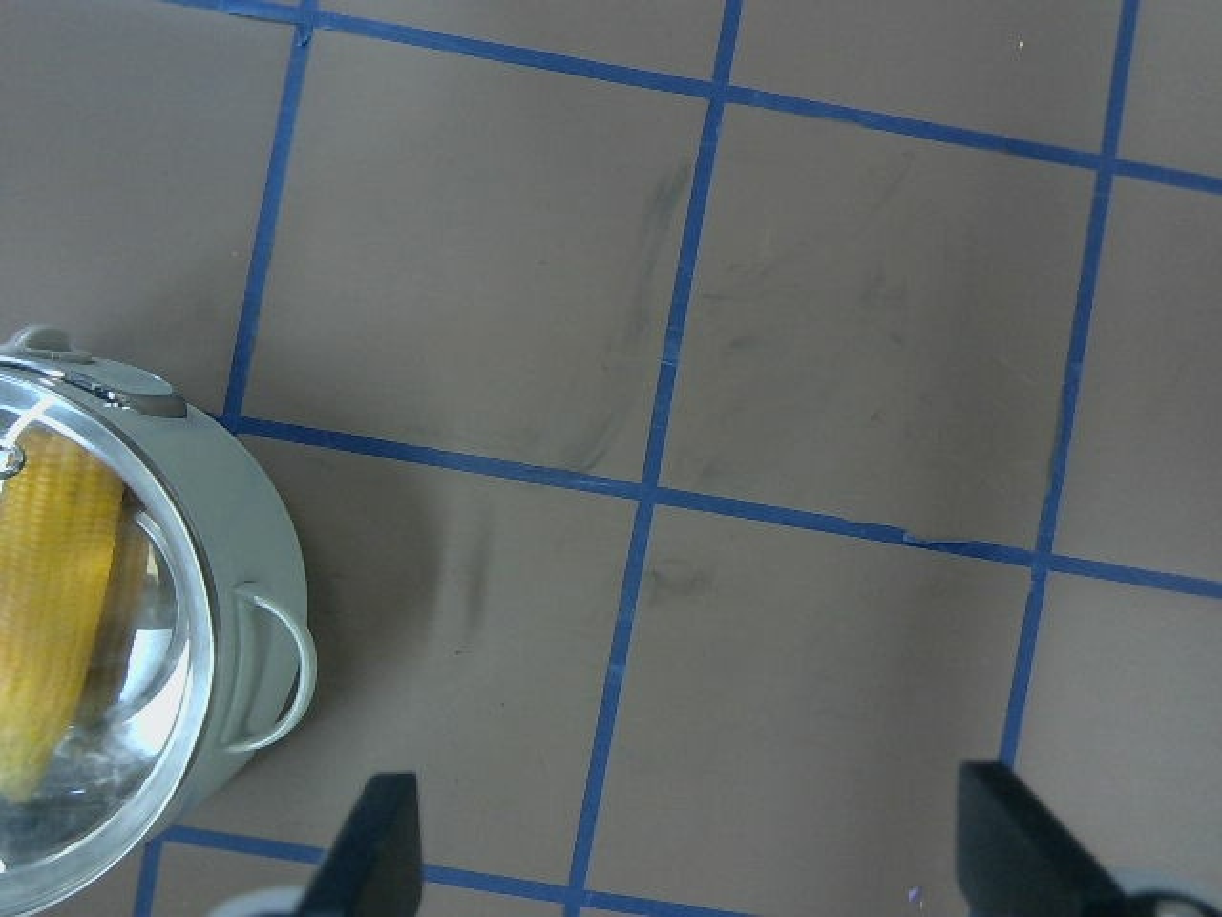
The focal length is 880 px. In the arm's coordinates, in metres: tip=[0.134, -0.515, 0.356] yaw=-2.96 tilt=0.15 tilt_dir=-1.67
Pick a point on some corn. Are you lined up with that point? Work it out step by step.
Corn: at (62, 507)
Where the gripper would land: (614, 588)
Offset right in the image ~ -0.261 m
Offset up in the image ~ 0.052 m
Image right, in the arm's axes = (cos(yaw), sin(yaw)) = (cos(-2.96), sin(-2.96)) = (-0.984, -0.181)
Image up, in the arm's axes = (-sin(yaw), cos(yaw)) = (0.181, -0.984)
Move = offset right * image right + offset up * image up = -0.261 * (-0.984, -0.181) + 0.052 * (0.181, -0.984) = (0.266, -0.004) m
Goal = tip + move = (0.134, -0.515) + (0.266, -0.004) = (0.400, -0.519) m
Distance to move = sqrt(0.266**2 + (-0.004)**2) = 0.266 m
Lined up (within 0.02 m)? 0.266 >= 0.02, so no
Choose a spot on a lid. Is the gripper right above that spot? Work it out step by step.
Lid: at (104, 581)
Where the gripper would land: (614, 588)
Offset right in the image ~ -0.254 m
Offset up in the image ~ 0.015 m
Image right, in the arm's axes = (cos(yaw), sin(yaw)) = (cos(-2.96), sin(-2.96)) = (-0.984, -0.181)
Image up, in the arm's axes = (-sin(yaw), cos(yaw)) = (0.181, -0.984)
Move = offset right * image right + offset up * image up = -0.254 * (-0.984, -0.181) + 0.015 * (0.181, -0.984) = (0.253, 0.031) m
Goal = tip + move = (0.134, -0.515) + (0.253, 0.031) = (0.387, -0.484) m
Distance to move = sqrt(0.253**2 + 0.031**2) = 0.255 m
Lined up (within 0.02 m)? 0.255 >= 0.02, so no
